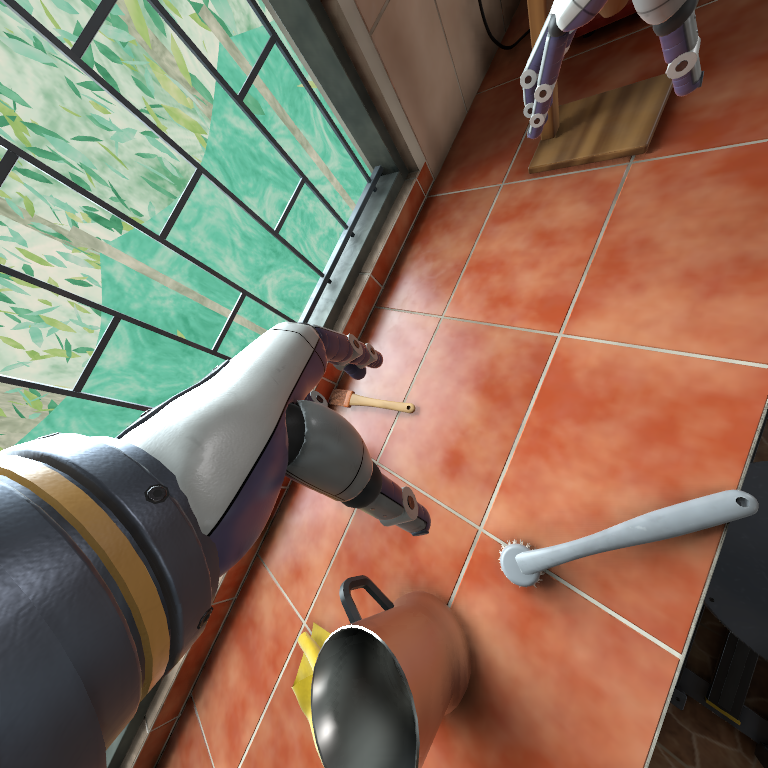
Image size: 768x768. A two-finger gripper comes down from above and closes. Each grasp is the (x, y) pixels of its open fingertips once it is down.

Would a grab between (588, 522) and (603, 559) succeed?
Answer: Yes

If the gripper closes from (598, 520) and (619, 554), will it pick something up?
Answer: Yes

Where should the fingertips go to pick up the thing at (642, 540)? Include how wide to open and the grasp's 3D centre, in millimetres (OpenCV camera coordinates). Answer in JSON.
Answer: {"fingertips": [[600, 515], [625, 557]], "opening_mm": 42, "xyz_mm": [250, 166, 304]}

